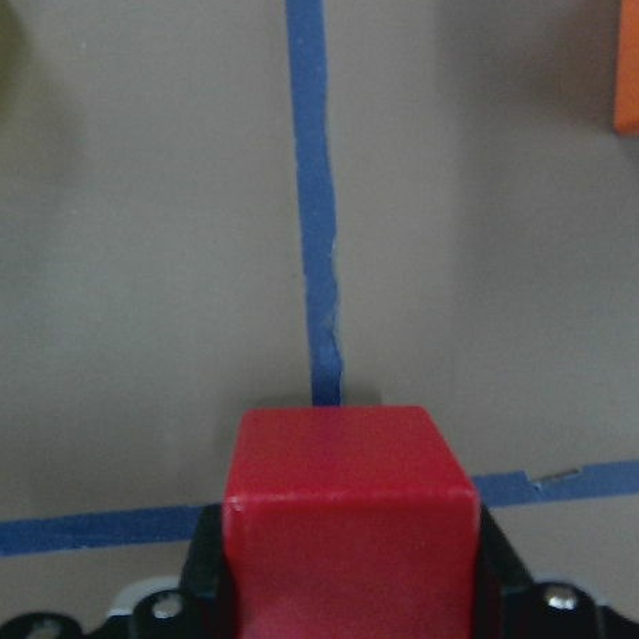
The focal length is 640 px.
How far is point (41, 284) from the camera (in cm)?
17.3
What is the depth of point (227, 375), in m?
0.18
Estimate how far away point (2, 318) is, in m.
0.17
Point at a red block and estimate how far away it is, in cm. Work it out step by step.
Position in the image: (351, 507)
Endpoints: (223, 522), (479, 522)
Apparent size = 479 − 223 = 256 px
True size ≈ 5.1 cm
Depth = focal length × true size / apparent size = 640 × 5.1 / 256 = 12.8 cm
